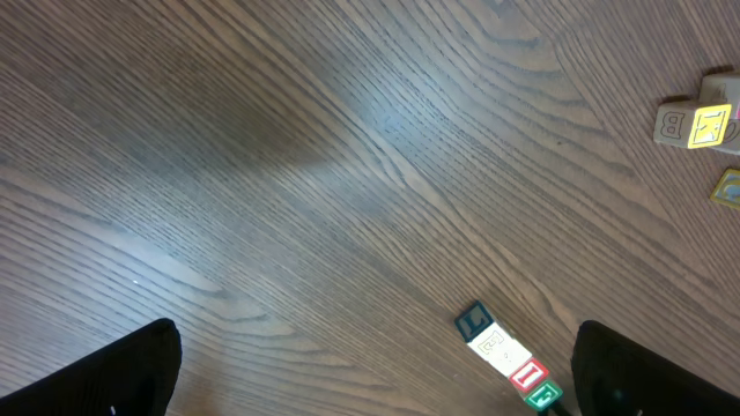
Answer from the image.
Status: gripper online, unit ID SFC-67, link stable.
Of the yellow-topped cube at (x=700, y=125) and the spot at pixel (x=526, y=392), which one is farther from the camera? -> the spot at pixel (x=526, y=392)
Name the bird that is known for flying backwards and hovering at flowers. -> The hummingbird
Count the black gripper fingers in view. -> Two
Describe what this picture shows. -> Small letter blocks with coloured faces sit on a dark wood-grain surface, some in a diagonal row near the bottom and others at the right edge, with two black gripper fingers in the lower corners.
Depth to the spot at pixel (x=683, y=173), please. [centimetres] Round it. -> 32 centimeters
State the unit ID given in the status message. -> SFC-67
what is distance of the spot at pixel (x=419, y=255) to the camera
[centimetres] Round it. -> 30 centimeters
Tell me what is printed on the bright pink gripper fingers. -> The gripper fingers are black, with no visible print.
